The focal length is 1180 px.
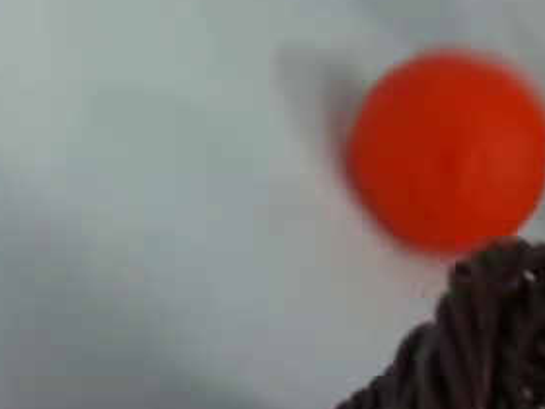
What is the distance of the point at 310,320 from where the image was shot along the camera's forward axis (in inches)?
16.61

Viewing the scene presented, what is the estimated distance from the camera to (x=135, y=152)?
40.7 cm

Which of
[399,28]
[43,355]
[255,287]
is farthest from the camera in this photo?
[399,28]

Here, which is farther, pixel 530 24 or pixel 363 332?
pixel 530 24

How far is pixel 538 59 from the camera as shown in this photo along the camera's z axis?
69.4cm

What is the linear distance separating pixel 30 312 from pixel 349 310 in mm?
143

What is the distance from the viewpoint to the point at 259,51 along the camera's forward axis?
0.50m

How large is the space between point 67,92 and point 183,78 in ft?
0.21

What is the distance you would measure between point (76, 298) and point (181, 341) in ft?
0.13

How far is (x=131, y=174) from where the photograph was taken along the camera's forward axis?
400mm

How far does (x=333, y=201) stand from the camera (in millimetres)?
474

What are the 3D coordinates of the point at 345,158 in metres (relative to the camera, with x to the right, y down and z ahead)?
(0.030, -0.019, 0.497)

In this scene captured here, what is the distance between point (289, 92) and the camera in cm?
49.7

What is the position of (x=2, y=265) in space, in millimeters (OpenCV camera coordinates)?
(-78, 18, 338)

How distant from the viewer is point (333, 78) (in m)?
0.53

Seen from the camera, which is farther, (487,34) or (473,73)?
(487,34)

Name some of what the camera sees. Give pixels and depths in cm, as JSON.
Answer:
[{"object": "orange", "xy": [450, 152], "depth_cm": 46.4}]

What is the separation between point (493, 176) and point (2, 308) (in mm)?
213
